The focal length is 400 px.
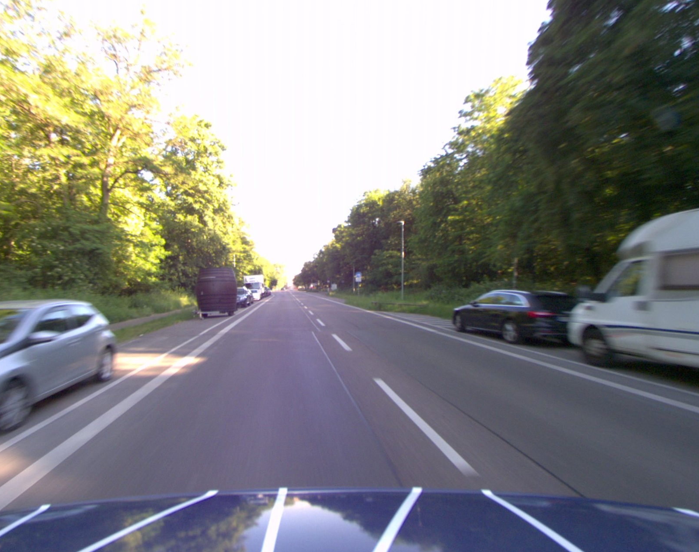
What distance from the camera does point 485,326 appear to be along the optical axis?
12590 mm

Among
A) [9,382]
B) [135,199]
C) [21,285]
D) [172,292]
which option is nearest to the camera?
[9,382]

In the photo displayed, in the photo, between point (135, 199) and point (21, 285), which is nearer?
point (21, 285)

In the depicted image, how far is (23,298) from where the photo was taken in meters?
13.5

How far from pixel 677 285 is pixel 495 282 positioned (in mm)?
22778

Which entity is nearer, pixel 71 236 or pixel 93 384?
pixel 93 384

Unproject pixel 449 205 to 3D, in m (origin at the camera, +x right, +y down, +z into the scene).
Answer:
(8.63, -6.46, 38.70)

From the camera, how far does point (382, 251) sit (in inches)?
2165

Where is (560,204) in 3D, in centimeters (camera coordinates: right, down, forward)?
(666, -232, 1443)

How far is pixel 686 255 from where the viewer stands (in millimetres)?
6686

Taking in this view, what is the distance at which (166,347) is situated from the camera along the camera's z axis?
10.6m

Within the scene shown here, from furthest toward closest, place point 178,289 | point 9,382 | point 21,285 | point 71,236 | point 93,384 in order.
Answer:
point 178,289 > point 71,236 > point 21,285 > point 93,384 > point 9,382

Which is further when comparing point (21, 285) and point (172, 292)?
point (172, 292)

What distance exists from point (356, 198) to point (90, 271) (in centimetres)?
5791

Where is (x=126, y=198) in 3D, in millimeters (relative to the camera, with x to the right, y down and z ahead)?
(-16337, -5685, 26732)

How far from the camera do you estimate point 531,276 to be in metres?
26.6

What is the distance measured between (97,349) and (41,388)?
139 cm

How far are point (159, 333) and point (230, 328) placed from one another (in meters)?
2.67

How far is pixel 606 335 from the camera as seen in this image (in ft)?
26.4

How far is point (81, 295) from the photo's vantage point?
18.7m

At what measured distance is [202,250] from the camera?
42.4m

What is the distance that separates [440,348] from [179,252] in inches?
1354

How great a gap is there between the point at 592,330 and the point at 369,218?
167ft
